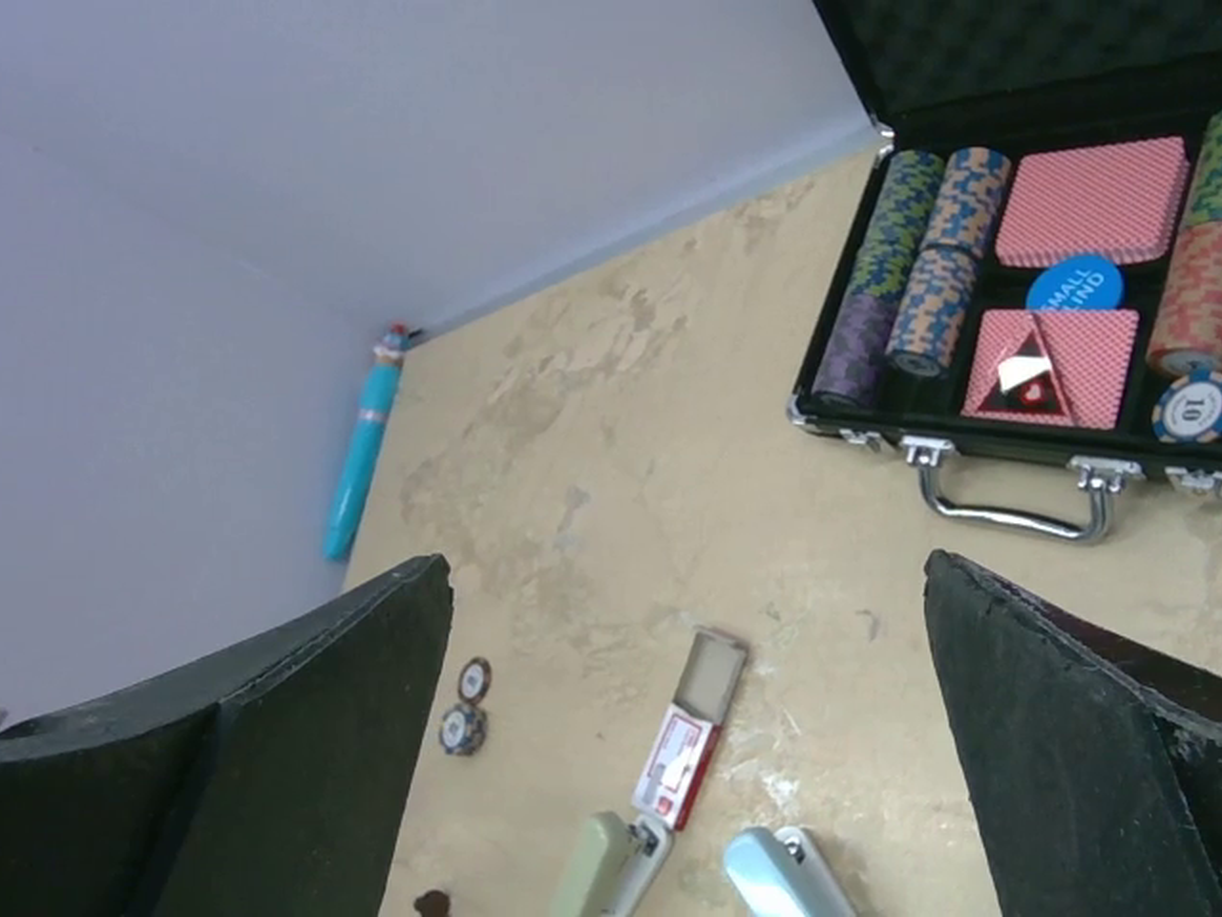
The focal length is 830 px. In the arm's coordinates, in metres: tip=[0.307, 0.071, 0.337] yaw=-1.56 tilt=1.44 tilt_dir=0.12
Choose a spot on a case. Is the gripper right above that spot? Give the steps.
Case: pixel (1125, 287)
Going straight down, the gripper lands at: (1156, 849)
Gap right in the image: about 0.071 m, after correcting for the viewing angle (in raw pixels, the point is left of the landing spot)
Gap up in the image: about 0.265 m
Image right, in the arm's axes = (cos(yaw), sin(yaw)) = (cos(-1.56), sin(-1.56)) = (0.011, -1.000)
Image up, in the arm's axes = (-sin(yaw), cos(yaw)) = (1.000, 0.011)
Move = gap right * image right + gap up * image up = 0.071 * (0.011, -1.000) + 0.265 * (1.000, 0.011) = (0.266, -0.068) m
New position = tip + move = (0.307, 0.071) + (0.266, -0.068) = (0.573, 0.003) m
Distance to move = sqrt(0.266^2 + (-0.068)^2) = 0.275 m
Lined up (within 0.02 m)? 0.275 >= 0.02, so no
